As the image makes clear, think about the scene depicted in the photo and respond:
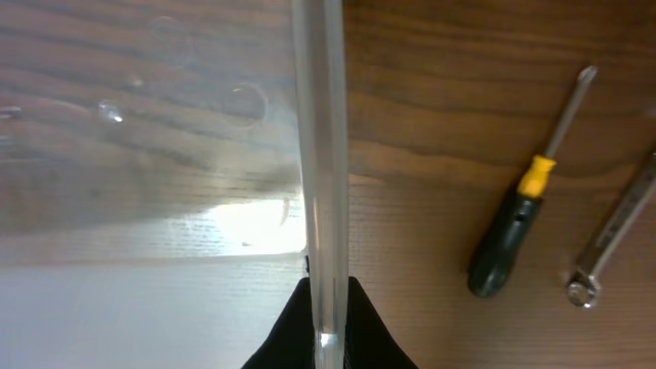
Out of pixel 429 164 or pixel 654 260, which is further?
pixel 654 260

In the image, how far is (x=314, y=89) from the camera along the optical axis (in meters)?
0.166

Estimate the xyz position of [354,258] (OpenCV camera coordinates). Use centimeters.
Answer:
(1.9, 5.0, 21.9)

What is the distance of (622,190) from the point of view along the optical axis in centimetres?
21.0

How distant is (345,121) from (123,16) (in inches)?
4.45

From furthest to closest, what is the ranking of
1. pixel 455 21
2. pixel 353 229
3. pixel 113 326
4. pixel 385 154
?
1. pixel 113 326
2. pixel 353 229
3. pixel 385 154
4. pixel 455 21

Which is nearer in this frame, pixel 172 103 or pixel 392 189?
pixel 172 103

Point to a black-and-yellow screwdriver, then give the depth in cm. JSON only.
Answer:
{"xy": [518, 221], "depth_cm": 19.4}

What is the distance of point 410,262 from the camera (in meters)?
0.224

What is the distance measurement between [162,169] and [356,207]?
0.112 m

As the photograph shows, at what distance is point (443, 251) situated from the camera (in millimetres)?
221

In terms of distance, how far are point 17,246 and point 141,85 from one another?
13.2cm

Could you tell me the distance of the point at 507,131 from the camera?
18.6 centimetres

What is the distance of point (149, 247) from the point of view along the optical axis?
0.203 meters

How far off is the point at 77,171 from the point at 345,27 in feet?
0.526

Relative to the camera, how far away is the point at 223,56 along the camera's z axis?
158 mm

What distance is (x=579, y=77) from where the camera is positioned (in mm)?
174

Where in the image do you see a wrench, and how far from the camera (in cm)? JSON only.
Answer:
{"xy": [610, 241], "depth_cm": 21.2}

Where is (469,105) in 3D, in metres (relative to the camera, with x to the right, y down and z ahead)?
(0.078, -0.042, 0.177)
